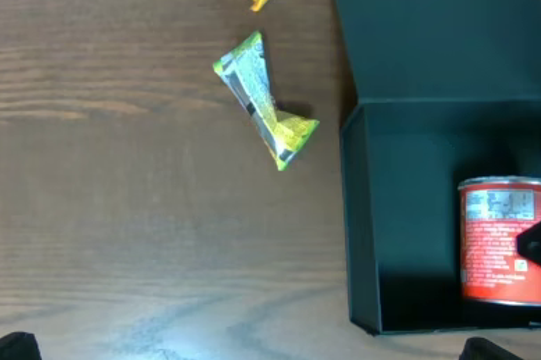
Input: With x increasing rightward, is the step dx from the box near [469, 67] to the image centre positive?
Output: no
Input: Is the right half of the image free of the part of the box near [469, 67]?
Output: no
